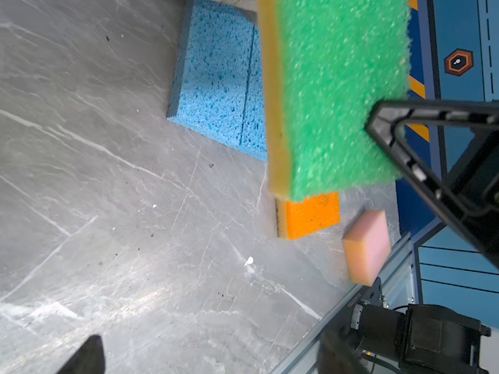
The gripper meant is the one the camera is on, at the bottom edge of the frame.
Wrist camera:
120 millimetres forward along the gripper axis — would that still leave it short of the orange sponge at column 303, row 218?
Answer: Yes
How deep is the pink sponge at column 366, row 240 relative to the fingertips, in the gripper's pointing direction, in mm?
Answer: 302 millimetres
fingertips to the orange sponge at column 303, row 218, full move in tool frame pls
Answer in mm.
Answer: Right 109 millimetres / down 109 millimetres / forward 233 millimetres
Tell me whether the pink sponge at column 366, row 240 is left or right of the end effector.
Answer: Right
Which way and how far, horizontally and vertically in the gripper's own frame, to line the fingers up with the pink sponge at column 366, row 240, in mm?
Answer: Right 234 millimetres / down 193 millimetres
